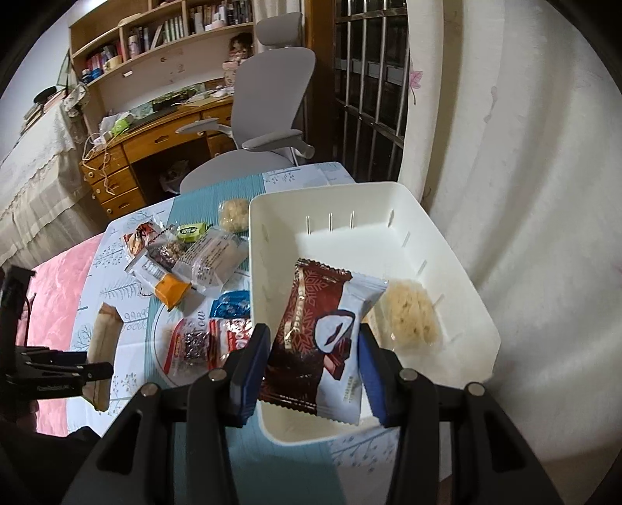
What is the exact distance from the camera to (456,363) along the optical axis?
25.1cm

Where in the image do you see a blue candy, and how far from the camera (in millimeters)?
(231,307), 295 millimeters

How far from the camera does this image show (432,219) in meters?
0.36

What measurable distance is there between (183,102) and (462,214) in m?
1.65

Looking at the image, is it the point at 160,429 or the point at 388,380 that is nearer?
the point at 160,429

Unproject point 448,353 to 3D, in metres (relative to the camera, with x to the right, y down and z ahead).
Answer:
(0.181, 0.114, 0.263)

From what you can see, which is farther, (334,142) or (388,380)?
(334,142)

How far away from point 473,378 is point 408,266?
0.661ft

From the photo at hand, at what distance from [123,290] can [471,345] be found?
1.831 ft

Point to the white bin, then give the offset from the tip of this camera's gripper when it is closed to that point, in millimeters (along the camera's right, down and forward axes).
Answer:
(433, 252), offset (169, -57, 173)

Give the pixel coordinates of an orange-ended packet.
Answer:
(171, 289)

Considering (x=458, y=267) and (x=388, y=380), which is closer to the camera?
(x=388, y=380)

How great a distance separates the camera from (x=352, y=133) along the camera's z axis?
81.2 centimetres

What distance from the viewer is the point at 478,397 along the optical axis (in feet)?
0.19

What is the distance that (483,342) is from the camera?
20.8 cm

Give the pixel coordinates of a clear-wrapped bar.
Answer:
(212,258)

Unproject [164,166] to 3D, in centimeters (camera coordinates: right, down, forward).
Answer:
(-111.7, -76.3, 143.6)

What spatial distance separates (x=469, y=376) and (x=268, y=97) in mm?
1071

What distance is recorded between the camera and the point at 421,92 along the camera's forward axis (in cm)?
21.6

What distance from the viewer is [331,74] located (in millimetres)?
743

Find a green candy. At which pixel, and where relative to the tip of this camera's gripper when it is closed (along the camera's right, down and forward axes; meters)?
[191, 231], offset (-0.227, -0.103, 0.273)

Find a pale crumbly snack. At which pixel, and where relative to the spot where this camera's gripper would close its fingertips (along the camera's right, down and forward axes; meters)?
[412, 315], offset (0.124, 0.023, 0.144)

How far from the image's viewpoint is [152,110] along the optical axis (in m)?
1.08
